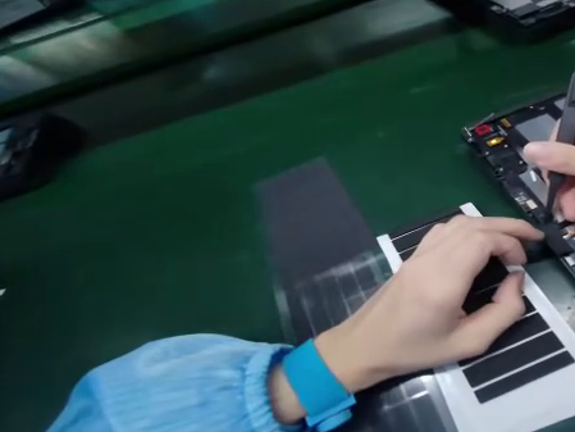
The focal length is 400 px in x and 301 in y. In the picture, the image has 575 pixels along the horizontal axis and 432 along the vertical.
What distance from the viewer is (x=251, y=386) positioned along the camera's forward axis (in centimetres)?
22.6

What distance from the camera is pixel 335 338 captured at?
0.747 feet

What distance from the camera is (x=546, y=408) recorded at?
0.584ft

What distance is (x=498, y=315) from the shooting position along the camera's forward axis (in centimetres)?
18.3

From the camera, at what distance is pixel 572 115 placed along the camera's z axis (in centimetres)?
17.3

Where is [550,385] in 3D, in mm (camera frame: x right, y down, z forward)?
(124, 112, 180)

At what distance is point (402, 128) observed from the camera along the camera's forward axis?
342 mm

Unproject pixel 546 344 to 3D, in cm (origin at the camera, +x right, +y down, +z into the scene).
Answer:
(12.9, 9.1, 18.9)

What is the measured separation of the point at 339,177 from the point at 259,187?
7.1cm

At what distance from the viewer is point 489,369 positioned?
0.200 meters

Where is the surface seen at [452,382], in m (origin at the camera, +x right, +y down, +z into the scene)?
(0.084, 0.115, 0.208)

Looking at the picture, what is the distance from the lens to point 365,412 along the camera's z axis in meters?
0.235

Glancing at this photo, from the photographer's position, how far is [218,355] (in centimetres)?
25.1
